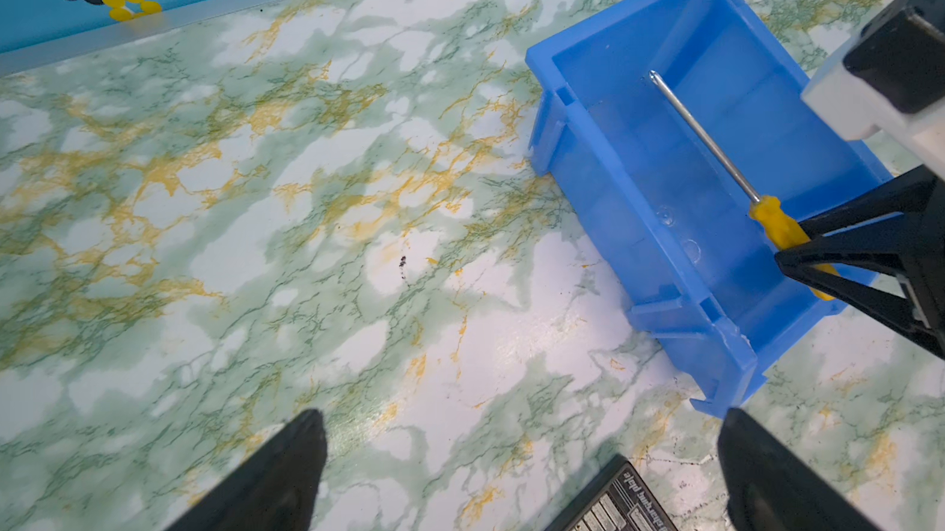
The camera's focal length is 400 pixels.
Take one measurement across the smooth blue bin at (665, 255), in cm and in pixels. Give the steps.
True size ≈ 24.5 cm
Opposite edges: (584, 20), (816, 321)
Apparent size = √((816 - 584)² + (321 - 20)²) = 380 px
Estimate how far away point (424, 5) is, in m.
0.373
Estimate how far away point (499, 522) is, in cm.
27.0
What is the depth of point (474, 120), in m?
0.345
